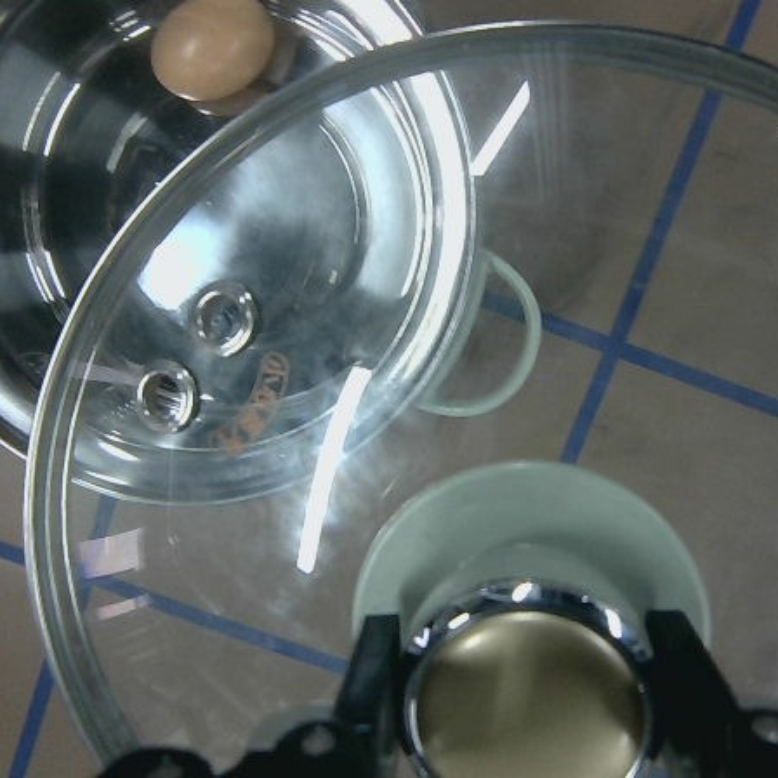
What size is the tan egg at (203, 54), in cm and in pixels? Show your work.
Real span ≈ 5.6 cm
Edges: (169, 89), (256, 1)
Span in pixels = √((256 - 169)² + (89 - 1)²) = 124 px
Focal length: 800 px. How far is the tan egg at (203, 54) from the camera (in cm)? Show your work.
Distance = focal length · real span / span in pixels = 800 · 5.6 / 124 = 36.1 cm
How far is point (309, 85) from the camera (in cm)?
17.1
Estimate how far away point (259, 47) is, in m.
0.363
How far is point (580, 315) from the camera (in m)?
0.452
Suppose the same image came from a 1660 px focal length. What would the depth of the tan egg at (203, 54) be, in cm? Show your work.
Distance = focal length · real span / span in pixels = 1660 · 5.6 / 124 = 75.0 cm
